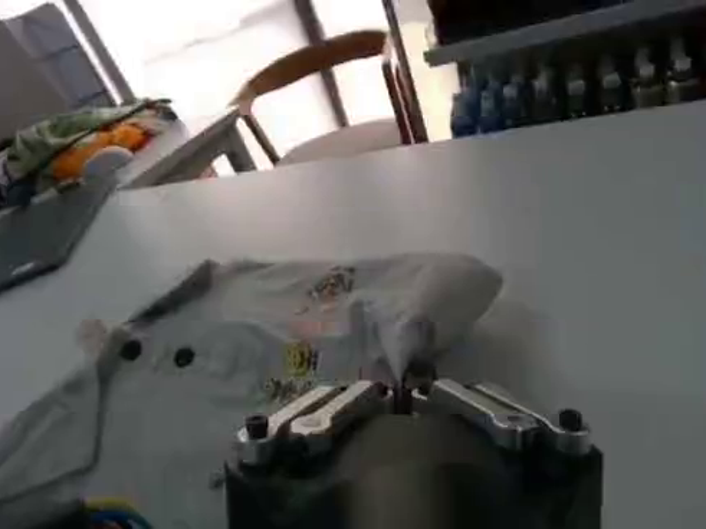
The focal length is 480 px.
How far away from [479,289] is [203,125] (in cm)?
92.8

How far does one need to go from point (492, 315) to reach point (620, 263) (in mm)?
83

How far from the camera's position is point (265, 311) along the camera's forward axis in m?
0.327

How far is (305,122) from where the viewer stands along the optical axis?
219.1 centimetres

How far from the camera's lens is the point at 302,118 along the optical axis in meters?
2.178

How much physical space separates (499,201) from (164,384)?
0.277m

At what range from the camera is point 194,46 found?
224.0 centimetres

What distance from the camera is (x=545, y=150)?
0.418 meters

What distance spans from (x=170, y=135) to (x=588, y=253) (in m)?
1.001

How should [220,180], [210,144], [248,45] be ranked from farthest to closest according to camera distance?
[248,45] > [210,144] > [220,180]

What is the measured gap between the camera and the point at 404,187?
460 mm

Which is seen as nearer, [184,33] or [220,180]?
[220,180]

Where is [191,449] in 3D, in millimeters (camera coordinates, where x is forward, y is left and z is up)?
(260, 86, -99)

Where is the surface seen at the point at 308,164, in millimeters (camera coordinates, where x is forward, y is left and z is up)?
(605, 54, 125)

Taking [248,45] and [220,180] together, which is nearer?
[220,180]

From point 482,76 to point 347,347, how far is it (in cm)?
128.3

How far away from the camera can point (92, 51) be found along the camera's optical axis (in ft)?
8.234

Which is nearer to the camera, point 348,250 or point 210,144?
point 348,250

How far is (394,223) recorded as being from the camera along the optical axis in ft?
1.336

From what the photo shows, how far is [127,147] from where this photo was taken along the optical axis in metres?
1.059

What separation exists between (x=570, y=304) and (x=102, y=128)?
3.695ft

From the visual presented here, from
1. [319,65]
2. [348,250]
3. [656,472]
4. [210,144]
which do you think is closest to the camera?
[656,472]

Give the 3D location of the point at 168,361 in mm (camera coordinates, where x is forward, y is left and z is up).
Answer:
(327, 123, -65)
